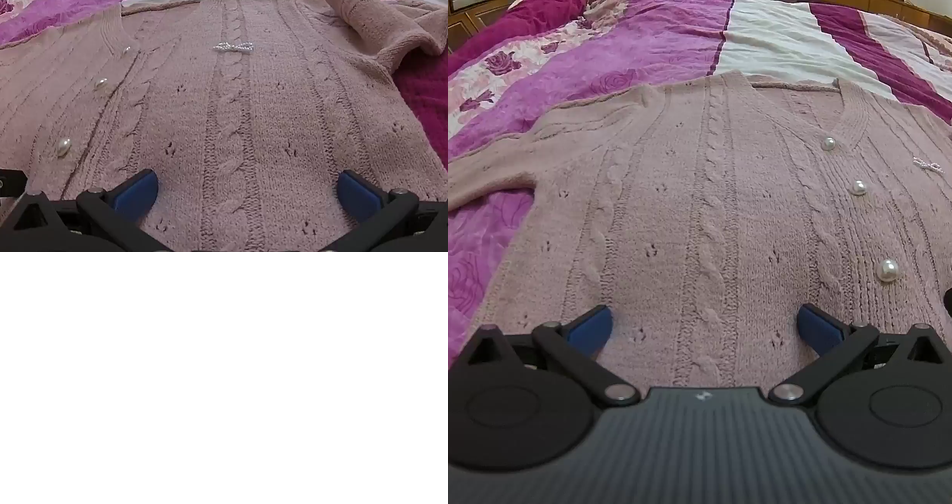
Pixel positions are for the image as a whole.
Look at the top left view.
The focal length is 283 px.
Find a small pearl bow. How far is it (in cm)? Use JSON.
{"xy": [233, 47], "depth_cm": 24.3}
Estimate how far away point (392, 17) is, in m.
0.22
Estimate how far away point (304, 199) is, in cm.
12.5
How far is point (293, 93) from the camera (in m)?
0.18
